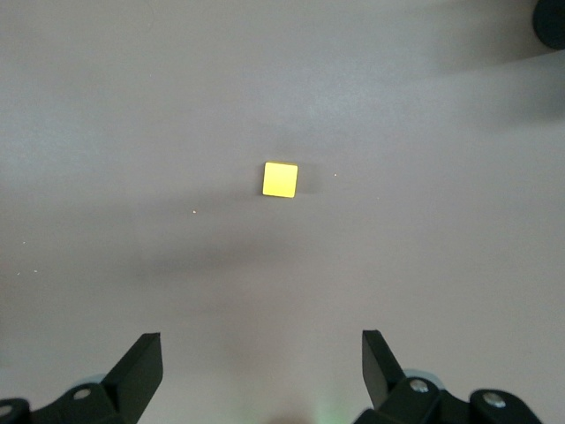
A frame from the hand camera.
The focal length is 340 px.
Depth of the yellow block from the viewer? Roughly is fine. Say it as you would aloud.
Fifty-two centimetres.

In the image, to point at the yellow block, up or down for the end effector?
Up.

